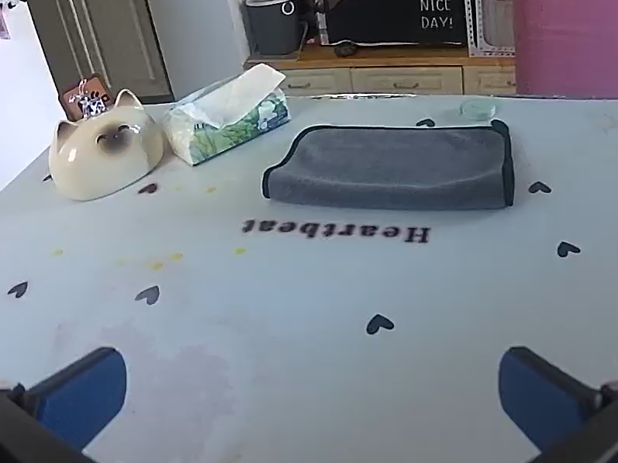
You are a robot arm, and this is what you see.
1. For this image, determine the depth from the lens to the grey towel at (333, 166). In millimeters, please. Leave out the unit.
737
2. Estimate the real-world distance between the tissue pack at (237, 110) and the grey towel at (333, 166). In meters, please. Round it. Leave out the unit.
0.18
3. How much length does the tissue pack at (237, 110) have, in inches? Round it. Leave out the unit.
7
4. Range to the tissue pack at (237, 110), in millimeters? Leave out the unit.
821
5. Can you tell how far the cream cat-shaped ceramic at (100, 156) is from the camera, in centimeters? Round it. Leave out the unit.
76
